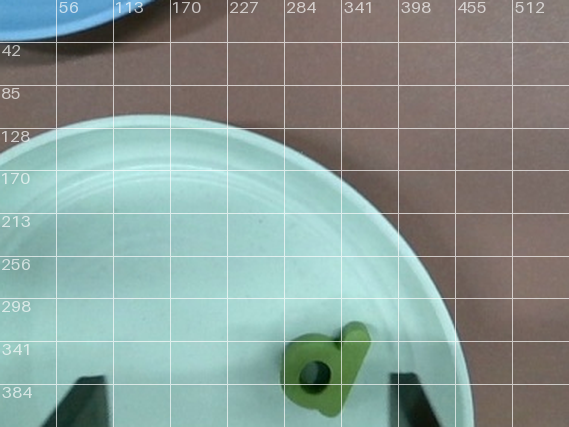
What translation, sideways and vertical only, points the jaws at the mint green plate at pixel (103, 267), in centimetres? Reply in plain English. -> Relative to where the gripper currently aims, the mint green plate at pixel (103, 267) lies 5.4 cm to the left and 2.3 cm up.
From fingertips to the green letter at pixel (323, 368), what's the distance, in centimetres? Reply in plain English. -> From the fingertips, the distance to the green letter at pixel (323, 368) comes to 4.4 cm.
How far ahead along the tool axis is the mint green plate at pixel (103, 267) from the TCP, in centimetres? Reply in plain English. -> The axial distance from the jaws to the mint green plate at pixel (103, 267) is 4.8 cm.
